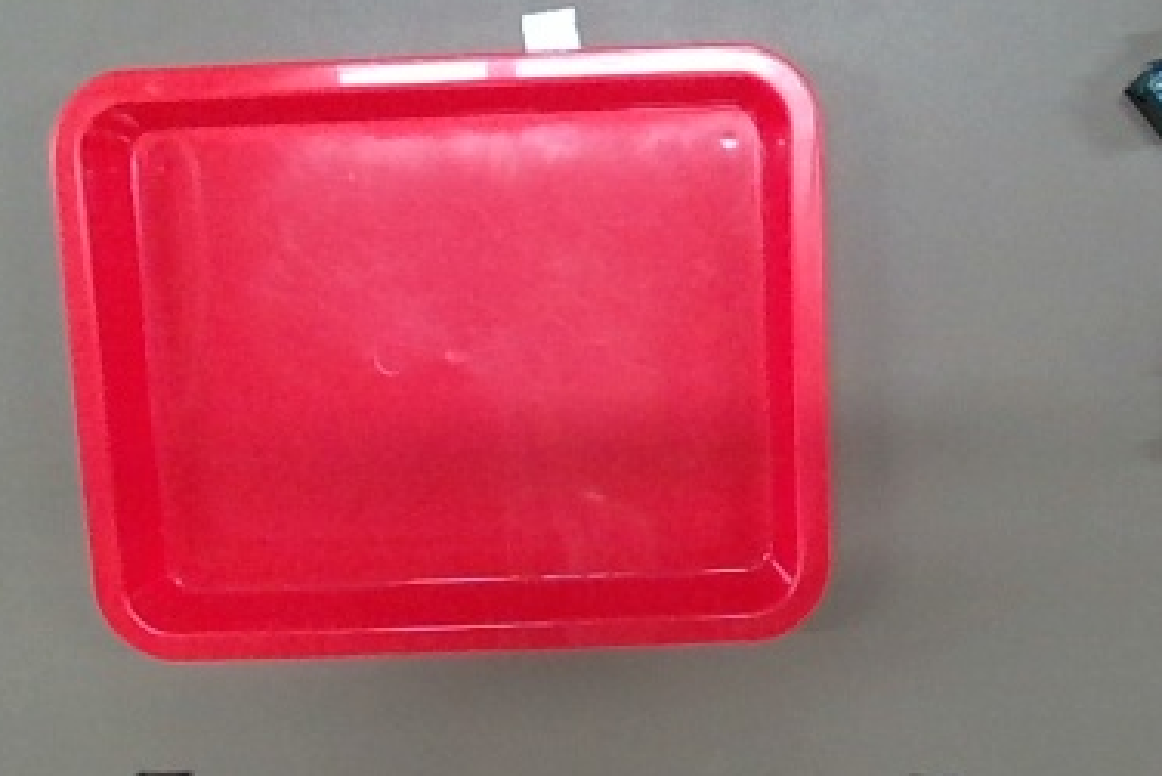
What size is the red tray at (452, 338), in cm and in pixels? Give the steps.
True size: about 32.8 cm
Edges: (76, 368), (823, 340)
Apparent size = sqrt((823 - 76)^2 + (368 - 340)^2) = 748 px
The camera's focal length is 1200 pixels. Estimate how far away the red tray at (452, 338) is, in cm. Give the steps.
Distance from the camera = focal length * true size / apparent size = 1200 * 32.8 / 748 = 52.6 cm
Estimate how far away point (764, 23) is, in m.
0.534
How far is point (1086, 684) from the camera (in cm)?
57.2
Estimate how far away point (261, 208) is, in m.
0.542
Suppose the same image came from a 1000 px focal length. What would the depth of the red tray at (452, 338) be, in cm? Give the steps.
Distance from the camera = focal length * true size / apparent size = 1000 * 32.8 / 748 = 43.9 cm
